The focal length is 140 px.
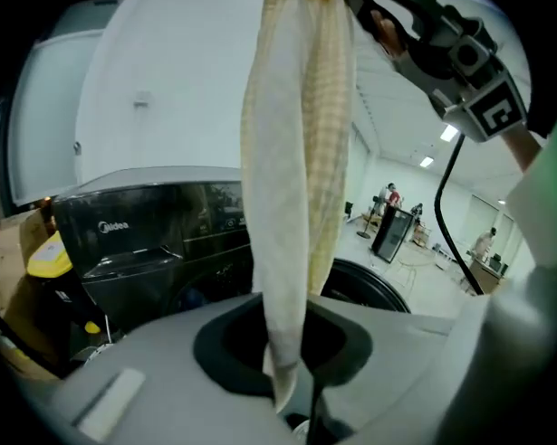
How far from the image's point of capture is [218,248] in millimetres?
242

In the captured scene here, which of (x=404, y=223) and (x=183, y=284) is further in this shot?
(x=404, y=223)

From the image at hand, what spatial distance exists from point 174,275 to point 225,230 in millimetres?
124

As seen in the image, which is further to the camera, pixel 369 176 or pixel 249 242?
pixel 369 176

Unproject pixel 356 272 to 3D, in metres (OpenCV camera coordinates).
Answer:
(0.179, 0.115, 0.278)

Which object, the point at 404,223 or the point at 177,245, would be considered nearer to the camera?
the point at 177,245

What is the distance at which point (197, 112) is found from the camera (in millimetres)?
625

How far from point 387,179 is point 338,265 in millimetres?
5366

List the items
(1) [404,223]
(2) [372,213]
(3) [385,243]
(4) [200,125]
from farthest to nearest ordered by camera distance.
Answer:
1. (2) [372,213]
2. (3) [385,243]
3. (1) [404,223]
4. (4) [200,125]

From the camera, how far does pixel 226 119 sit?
2.509 ft

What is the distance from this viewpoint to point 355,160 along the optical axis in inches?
126.29

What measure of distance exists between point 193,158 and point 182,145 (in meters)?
0.107

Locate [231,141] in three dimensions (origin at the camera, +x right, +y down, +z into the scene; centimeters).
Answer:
(-33.0, -57.2, 85.3)

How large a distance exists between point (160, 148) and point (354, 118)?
11.022ft

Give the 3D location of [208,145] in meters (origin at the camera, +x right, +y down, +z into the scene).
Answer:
(-0.450, -0.504, 0.762)

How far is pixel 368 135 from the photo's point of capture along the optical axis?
2987 mm

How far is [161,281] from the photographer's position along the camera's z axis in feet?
0.601

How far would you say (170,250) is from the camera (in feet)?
0.598

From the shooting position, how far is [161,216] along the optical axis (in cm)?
15.9

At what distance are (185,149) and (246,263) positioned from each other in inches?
31.94

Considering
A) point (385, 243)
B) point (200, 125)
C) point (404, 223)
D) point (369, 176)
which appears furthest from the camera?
point (369, 176)

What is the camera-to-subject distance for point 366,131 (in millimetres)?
2799

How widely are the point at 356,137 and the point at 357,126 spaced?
32.4 cm
